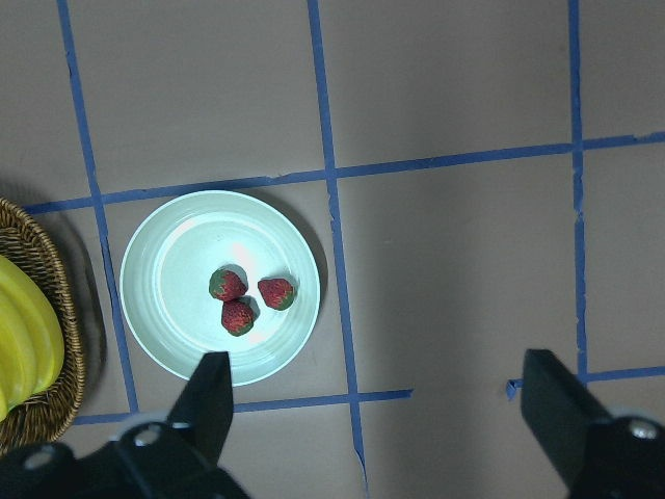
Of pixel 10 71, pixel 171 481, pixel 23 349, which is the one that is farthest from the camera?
pixel 10 71

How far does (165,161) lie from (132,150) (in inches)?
1.37

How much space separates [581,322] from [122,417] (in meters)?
0.495

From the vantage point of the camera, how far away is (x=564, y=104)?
0.461 metres

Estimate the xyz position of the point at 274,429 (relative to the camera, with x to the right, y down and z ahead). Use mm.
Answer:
(-71, 197, 523)

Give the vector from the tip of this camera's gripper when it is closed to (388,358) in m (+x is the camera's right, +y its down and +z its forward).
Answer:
(0.038, 0.077, 0.347)

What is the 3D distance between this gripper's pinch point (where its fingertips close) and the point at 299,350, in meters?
0.334

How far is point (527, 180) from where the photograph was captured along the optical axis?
0.473 m

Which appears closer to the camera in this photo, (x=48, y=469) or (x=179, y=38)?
(x=48, y=469)

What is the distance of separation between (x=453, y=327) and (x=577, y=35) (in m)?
0.302

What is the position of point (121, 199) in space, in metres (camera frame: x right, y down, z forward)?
(-0.221, -0.049, 0.489)

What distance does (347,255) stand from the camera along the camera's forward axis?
1.609ft

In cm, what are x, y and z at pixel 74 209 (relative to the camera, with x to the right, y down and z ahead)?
(-27.0, -3.8, 49.2)

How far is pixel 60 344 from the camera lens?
0.487 metres

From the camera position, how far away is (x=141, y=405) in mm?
525

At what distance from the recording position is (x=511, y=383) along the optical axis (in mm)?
504

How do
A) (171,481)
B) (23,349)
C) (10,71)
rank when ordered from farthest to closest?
(10,71) > (23,349) > (171,481)

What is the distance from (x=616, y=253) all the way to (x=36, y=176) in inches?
23.04

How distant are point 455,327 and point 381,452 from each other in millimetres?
159

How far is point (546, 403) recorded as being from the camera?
12.9 centimetres

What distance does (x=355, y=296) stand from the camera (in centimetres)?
49.7

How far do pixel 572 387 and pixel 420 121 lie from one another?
0.380 metres

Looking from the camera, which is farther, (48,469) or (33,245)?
(33,245)

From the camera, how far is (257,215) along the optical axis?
0.474 meters

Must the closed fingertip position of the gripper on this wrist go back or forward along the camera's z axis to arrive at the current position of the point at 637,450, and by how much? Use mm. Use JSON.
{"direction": "back", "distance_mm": 64}

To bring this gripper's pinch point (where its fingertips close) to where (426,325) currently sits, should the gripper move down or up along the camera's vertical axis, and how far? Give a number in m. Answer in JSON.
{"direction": "down", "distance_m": 0.042}

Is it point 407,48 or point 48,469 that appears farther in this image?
point 407,48
